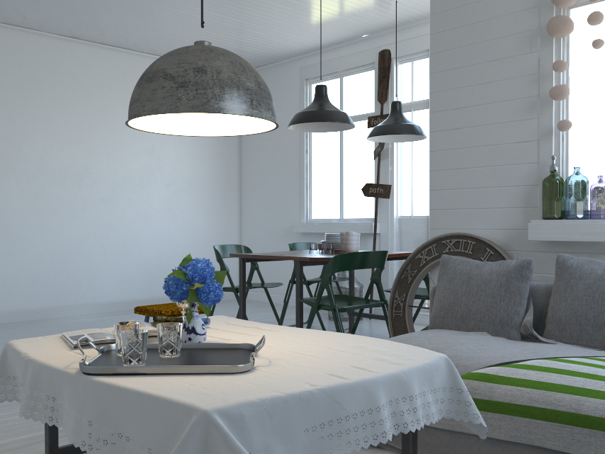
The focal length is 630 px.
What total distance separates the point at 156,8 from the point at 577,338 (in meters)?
5.79

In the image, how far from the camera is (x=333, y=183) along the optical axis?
8843 millimetres

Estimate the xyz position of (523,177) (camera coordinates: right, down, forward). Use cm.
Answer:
(150, -34, 431)

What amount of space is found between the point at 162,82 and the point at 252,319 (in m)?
5.97

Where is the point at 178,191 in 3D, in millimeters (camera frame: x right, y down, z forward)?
(-1861, -532, 9412)

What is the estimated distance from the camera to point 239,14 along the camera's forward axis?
7.41 metres

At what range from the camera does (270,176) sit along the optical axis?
9.71 meters

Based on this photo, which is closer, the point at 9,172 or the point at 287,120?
the point at 9,172

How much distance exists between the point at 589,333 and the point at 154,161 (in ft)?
22.9

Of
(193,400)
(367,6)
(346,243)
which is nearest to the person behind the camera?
(193,400)

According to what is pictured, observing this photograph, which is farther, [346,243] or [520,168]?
[346,243]

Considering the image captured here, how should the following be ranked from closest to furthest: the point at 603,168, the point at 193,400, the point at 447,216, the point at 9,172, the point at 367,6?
the point at 193,400 → the point at 603,168 → the point at 447,216 → the point at 367,6 → the point at 9,172

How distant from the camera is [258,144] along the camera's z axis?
9.89m

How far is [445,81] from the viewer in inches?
187

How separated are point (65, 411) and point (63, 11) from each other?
6332 millimetres

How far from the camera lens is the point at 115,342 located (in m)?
2.26

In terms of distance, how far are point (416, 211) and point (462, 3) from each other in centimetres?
352

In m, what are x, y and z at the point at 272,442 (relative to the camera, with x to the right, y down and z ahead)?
(-0.08, 0.61, 1.75)

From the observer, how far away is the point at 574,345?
346cm

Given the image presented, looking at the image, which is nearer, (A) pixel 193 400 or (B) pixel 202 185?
(A) pixel 193 400

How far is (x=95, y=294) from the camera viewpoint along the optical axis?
847cm

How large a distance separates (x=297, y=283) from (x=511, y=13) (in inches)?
103

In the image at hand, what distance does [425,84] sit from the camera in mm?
7753
